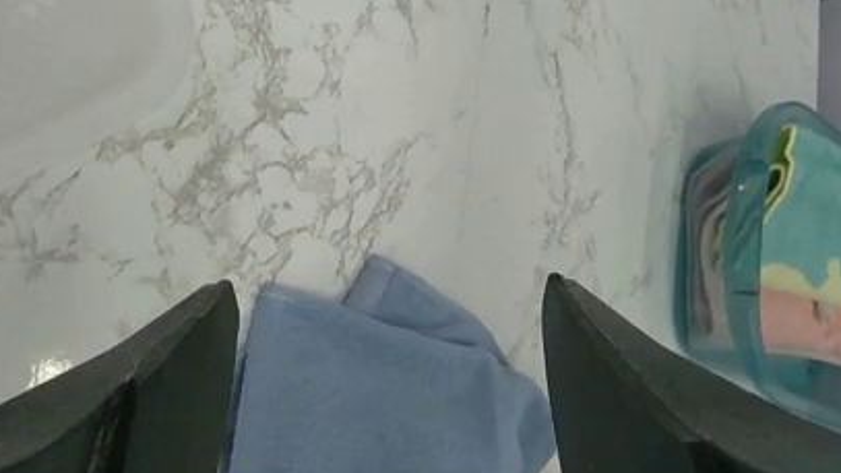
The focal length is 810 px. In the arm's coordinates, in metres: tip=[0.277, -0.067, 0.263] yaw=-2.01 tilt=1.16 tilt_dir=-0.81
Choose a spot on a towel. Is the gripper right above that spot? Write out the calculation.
Towel: pixel (389, 430)
Where the gripper would land: (8, 308)
Error right in the image ≈ 0.200 m
Error up in the image ≈ -0.066 m
Image right, in the arm's axes = (cos(yaw), sin(yaw)) = (cos(-2.01), sin(-2.01)) = (-0.425, -0.905)
Image up, in the arm's axes = (-sin(yaw), cos(yaw)) = (0.905, -0.425)
Move = error right * image right + error up * image up = 0.200 * (-0.425, -0.905) + (-0.066) * (0.905, -0.425) = (-0.145, -0.153) m
Target = tip + move = (0.277, -0.067) + (-0.145, -0.153) = (0.132, -0.220) m
Length of the move = sqrt((-0.145)^2 + (-0.153)^2) = 0.211 m
Lined up (within 0.02 m)? 0.211 >= 0.02, so no
